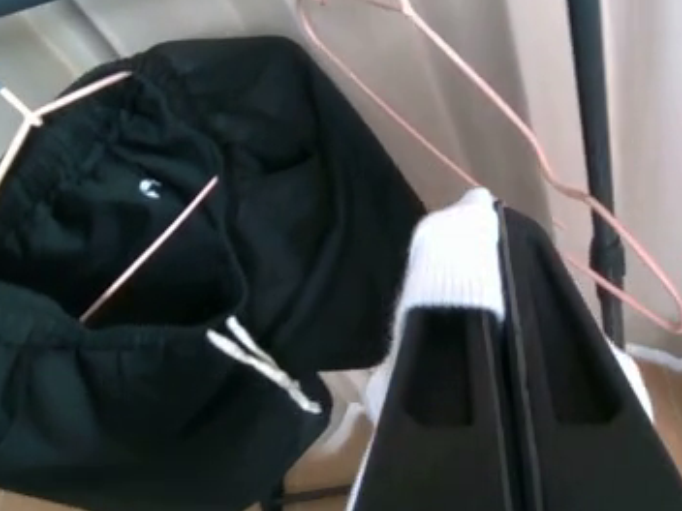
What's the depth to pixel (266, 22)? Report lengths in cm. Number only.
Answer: 66.9
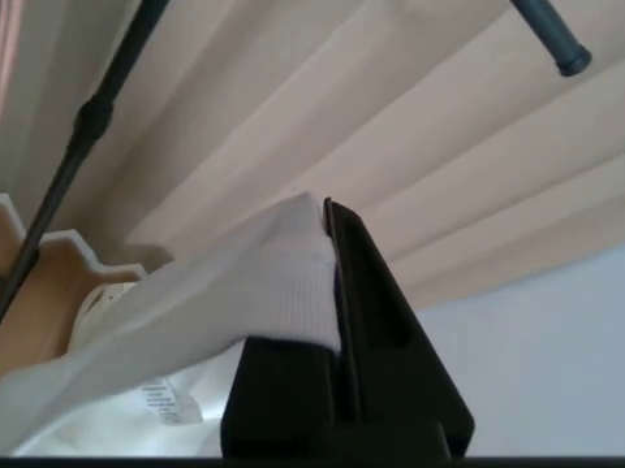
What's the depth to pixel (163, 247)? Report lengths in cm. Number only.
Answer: 121.0
